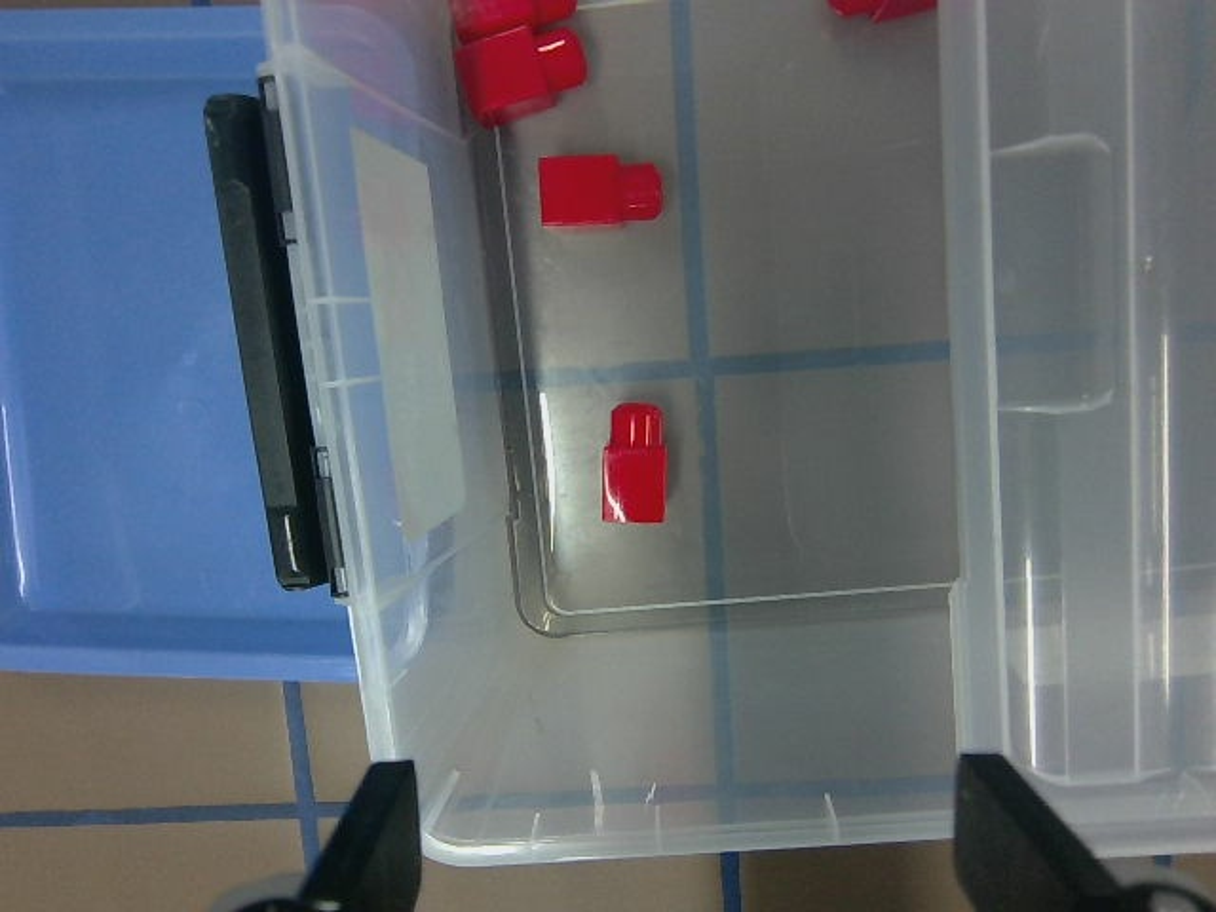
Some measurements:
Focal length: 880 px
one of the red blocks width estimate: 3.2 cm
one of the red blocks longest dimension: 6.0 cm
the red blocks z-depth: 43.1 cm
